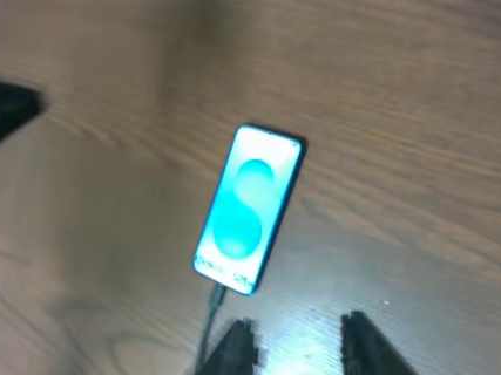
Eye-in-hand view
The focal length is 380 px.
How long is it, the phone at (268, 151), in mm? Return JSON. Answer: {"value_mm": 158}
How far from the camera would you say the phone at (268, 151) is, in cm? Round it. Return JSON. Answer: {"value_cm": 37}
